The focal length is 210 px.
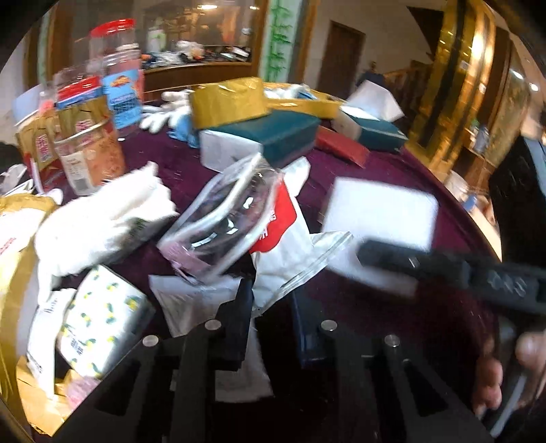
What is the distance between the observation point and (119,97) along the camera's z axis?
0.216 meters

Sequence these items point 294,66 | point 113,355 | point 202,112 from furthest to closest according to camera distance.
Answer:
point 294,66 → point 202,112 → point 113,355

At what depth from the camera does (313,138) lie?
0.909 feet

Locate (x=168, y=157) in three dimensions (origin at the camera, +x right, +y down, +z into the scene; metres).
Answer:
(-0.134, -0.095, 0.239)

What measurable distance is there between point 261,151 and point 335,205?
8.9 cm

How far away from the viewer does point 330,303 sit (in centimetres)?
14.0

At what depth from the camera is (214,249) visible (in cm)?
10.1

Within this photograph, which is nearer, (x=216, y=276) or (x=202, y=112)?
(x=216, y=276)

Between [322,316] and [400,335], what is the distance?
9.5 cm

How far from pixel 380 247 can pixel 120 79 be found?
0.396 meters

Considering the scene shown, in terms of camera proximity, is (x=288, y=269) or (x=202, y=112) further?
(x=202, y=112)

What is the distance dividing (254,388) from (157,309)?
79 mm

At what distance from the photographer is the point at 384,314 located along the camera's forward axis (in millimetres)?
137

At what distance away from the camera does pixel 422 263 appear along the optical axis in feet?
0.300

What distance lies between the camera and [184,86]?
76.1 cm

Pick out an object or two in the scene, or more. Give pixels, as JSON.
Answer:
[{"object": "red-and-white plastic packet", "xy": [283, 239]}]

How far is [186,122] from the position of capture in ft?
0.863

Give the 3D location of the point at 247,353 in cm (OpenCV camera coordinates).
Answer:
(-1.4, 7.2, 10.7)
